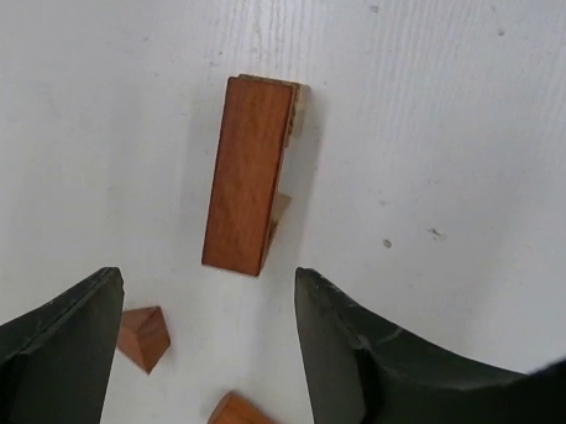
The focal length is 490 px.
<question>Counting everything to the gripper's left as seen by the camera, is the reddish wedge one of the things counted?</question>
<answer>yes</answer>
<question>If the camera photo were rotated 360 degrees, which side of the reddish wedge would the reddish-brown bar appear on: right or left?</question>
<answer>right</answer>
